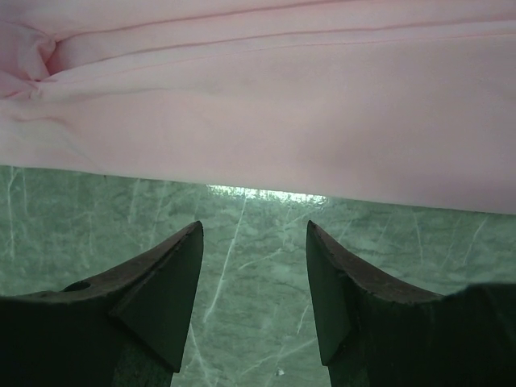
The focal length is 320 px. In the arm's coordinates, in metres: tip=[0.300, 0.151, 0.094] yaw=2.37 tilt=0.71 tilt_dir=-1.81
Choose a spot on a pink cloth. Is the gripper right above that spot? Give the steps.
Pink cloth: at (366, 100)
Where the gripper would land: (306, 188)
Error right in the image ~ 0.036 m
Error up in the image ~ 0.059 m
Image right, in the arm's axes = (cos(yaw), sin(yaw)) = (cos(2.37), sin(2.37)) = (-0.717, 0.697)
Image up, in the arm's axes = (-sin(yaw), cos(yaw)) = (-0.697, -0.717)
Move = error right * image right + error up * image up = 0.036 * (-0.717, 0.697) + 0.059 * (-0.697, -0.717) = (-0.067, -0.017) m
Target = tip + move = (0.300, 0.151) + (-0.067, -0.017) = (0.233, 0.134) m
Distance to move = sqrt((-0.067)**2 + (-0.017)**2) = 0.069 m
Lined up (within 0.02 m)? 0.069 >= 0.02, so no
